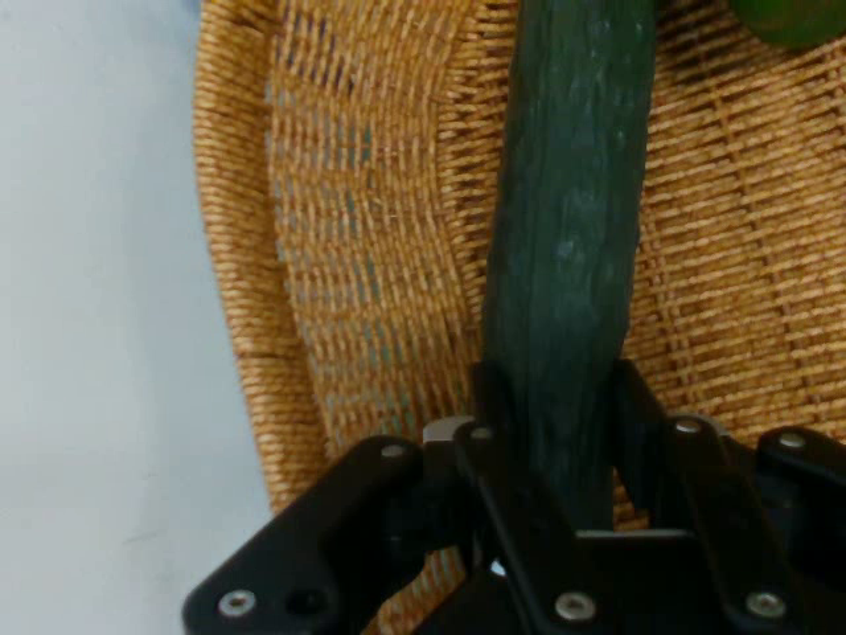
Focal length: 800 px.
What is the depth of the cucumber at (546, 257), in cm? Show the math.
Actual size ~ 3.4 cm
Endpoints: (490, 252), (632, 266)
Apparent size = sqrt((632 - 490)**2 + (266 - 252)**2) = 143 px
Distance = focal length * actual size / apparent size = 800 * 3.4 / 143 = 19.0 cm
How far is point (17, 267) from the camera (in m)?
0.342
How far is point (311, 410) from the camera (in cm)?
23.2
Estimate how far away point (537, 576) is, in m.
0.099
